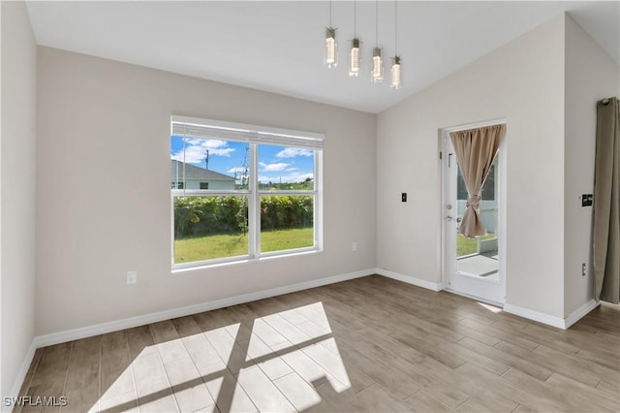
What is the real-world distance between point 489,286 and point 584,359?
4.08 ft

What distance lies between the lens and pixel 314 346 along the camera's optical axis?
2.66m

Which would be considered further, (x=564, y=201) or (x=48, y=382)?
(x=564, y=201)

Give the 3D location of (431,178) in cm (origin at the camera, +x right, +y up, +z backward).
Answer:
(156, 35, -414)

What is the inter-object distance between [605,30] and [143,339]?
17.0 feet

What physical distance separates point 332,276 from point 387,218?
3.89 ft

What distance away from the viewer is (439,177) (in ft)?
13.5

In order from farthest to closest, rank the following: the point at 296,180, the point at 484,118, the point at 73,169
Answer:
the point at 296,180 → the point at 484,118 → the point at 73,169

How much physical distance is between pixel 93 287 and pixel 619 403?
391 cm

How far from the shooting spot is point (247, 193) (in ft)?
12.6

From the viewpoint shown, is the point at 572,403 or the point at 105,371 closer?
the point at 572,403

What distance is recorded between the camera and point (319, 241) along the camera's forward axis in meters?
4.44

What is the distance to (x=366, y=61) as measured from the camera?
3.42m

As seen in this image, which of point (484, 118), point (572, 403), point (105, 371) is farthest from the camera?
point (484, 118)

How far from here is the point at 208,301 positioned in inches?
137

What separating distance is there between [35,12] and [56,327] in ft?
8.01

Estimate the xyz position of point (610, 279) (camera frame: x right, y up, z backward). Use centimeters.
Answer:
(322, -78, -346)

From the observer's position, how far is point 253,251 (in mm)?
3875

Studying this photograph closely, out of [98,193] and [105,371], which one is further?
[98,193]

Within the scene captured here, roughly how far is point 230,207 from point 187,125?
1007 millimetres

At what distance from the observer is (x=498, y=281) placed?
3.57m

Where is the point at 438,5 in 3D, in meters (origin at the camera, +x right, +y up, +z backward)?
(1.06, 1.66, -2.67)

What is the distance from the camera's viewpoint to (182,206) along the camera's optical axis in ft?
11.3
